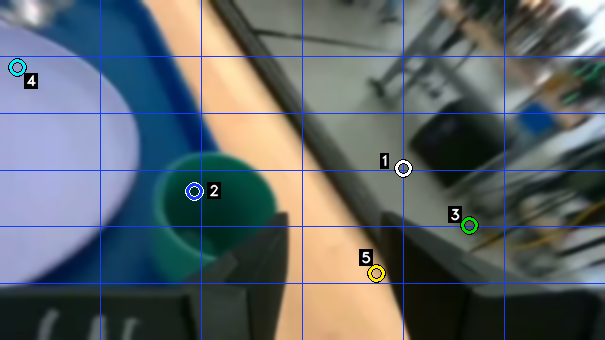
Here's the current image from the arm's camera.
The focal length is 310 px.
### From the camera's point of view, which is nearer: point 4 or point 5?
point 4

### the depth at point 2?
0.23 m

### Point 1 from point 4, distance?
2.15 m

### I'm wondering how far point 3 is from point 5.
2.17 m

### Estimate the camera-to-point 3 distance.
2.19 m

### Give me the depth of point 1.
2.18 m

